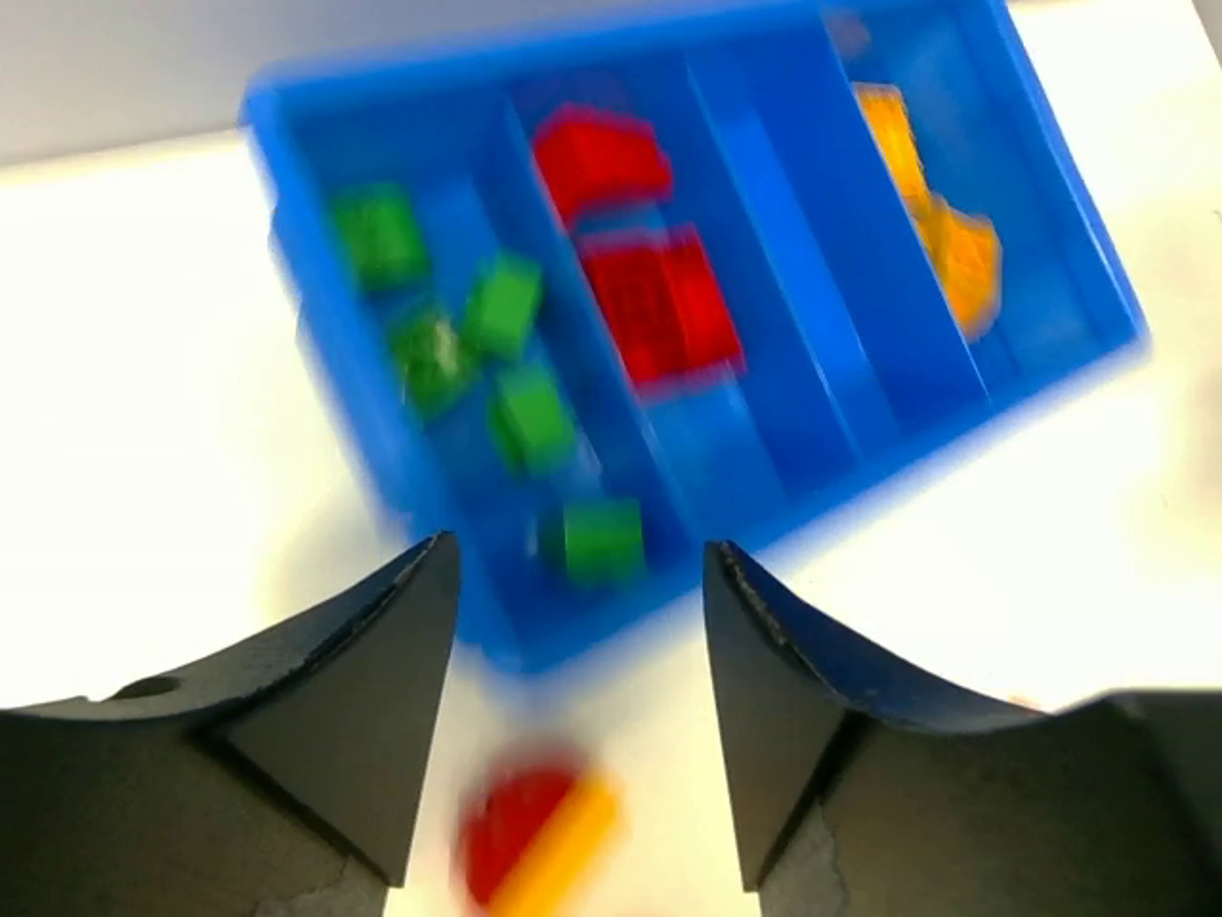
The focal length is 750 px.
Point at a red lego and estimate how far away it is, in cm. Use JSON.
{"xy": [600, 161], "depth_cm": 30.0}
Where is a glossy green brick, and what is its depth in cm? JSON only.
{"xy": [527, 415], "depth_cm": 28.7}
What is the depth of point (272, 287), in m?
0.29
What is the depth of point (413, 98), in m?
0.26
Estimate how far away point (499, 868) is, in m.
0.26
